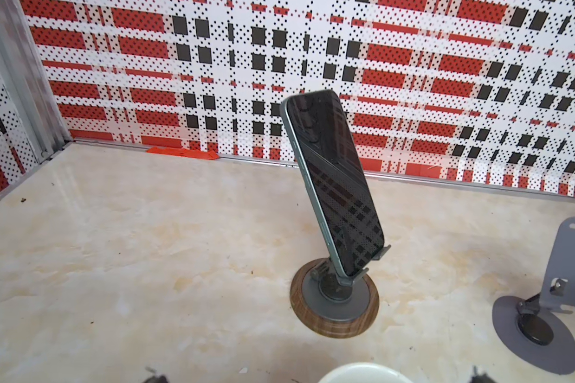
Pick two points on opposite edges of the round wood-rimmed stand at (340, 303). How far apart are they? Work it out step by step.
Physical span: about 9.2 cm
Edges: (291, 283), (375, 317)
Apparent span = sqrt((375 - 291)^2 + (317 - 283)^2) = 91 px
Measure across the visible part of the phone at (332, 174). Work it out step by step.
Physical span: about 14.6 cm
Edges: (305, 93), (364, 267)
Apparent span = sqrt((364 - 305)^2 + (267 - 93)^2) = 184 px
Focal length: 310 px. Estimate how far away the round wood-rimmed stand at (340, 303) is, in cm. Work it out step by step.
Distance from the camera = focal length * physical span / apparent span = 310 * 9.2 / 91 = 31.3 cm
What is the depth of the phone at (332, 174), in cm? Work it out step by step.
Distance from the camera = focal length * physical span / apparent span = 310 * 14.6 / 184 = 24.6 cm
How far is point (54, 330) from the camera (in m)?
0.27
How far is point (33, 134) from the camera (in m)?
0.48
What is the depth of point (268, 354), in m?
0.28
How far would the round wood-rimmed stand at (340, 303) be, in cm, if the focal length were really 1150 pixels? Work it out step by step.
Distance from the camera = focal length * physical span / apparent span = 1150 * 9.2 / 91 = 116.3 cm
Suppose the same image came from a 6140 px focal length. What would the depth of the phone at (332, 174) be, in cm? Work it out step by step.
Distance from the camera = focal length * physical span / apparent span = 6140 * 14.6 / 184 = 487.2 cm
